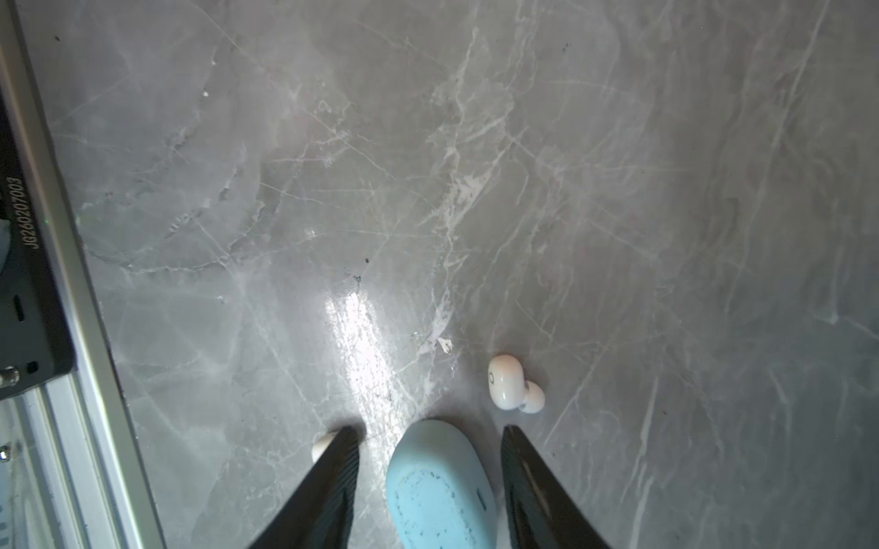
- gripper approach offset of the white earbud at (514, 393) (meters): 0.03
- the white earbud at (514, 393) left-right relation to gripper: right
